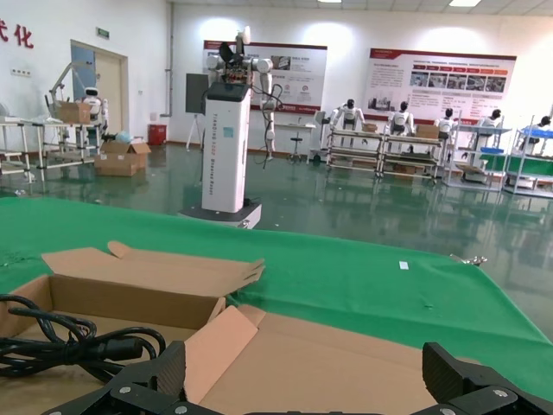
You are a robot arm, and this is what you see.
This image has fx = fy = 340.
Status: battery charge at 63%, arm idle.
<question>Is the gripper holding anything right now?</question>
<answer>No, it looks empty.</answer>
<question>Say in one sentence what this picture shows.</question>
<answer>A gripper is over a green-covered table with an open cardboard box holding black cables, in a large room with several robots in the background.</answer>
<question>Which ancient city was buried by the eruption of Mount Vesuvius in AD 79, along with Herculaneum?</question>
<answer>Pompeii</answer>
<question>What is the distance between the camera and pixel (x=206, y=197)?</question>
<answer>Roughly 2.63 metres.</answer>
<question>How much distance separates the camera from the spot near (x=346, y=354)?</question>
<answer>Roughly 0.41 metres.</answer>
<question>what is distance between the spot near (x=346, y=354) and pixel (x=177, y=24)</question>
<answer>Roughly 7.52 metres.</answer>
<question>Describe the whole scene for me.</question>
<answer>In the foreground, a green cloth covers a table with an open cardboard box that has black cables in it. Behind it, a tall white robot stands on a shiny green floor. Further back are humanoid robots, work tables, shelves and large posters on the wall.</answer>
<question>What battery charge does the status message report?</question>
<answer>63%</answer>
